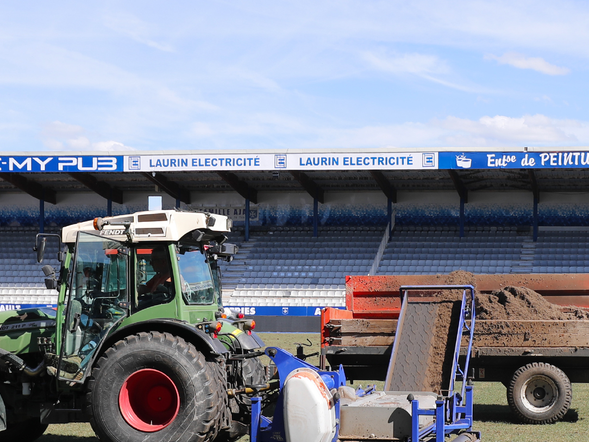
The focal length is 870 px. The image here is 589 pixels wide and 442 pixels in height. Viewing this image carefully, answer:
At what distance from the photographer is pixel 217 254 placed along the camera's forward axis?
9.03 metres

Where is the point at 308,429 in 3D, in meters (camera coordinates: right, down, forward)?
(0.12, 1.83, 7.61)

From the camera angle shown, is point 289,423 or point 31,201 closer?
point 289,423

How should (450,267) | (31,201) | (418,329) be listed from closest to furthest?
(418,329) < (450,267) < (31,201)

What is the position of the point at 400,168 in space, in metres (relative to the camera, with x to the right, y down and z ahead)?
(3.74, -1.86, 30.53)

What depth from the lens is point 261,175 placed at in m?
35.2

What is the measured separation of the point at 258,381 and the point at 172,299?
1.27 m

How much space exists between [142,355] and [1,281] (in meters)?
29.7

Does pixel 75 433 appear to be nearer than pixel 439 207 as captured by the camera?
Yes

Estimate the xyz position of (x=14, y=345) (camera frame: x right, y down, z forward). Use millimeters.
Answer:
(-2733, 1218, 8651)

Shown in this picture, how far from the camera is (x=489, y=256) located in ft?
108

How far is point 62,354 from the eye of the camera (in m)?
8.26

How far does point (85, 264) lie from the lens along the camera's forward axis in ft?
27.5

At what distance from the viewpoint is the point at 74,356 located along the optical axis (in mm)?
8292

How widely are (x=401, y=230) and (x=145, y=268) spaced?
27.7 m

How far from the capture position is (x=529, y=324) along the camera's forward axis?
10.8m

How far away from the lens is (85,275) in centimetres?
839

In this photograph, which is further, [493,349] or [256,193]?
[256,193]

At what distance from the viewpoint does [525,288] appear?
37.8 feet

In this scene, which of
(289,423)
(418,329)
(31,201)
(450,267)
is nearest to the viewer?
(289,423)

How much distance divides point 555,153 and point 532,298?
1955 centimetres

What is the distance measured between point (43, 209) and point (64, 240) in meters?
31.0

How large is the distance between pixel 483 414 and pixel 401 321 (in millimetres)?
2361
